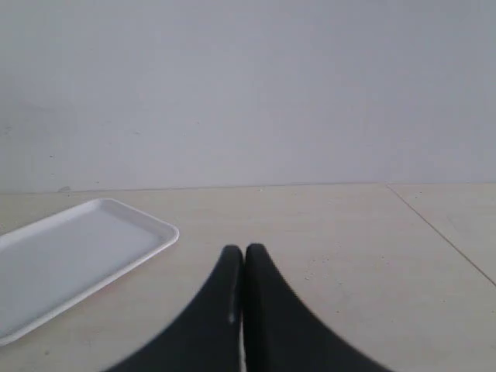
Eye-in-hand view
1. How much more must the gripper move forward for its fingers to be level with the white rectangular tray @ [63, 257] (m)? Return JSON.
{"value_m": 0.32}
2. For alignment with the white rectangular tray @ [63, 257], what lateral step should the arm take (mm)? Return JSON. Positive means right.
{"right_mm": -229}
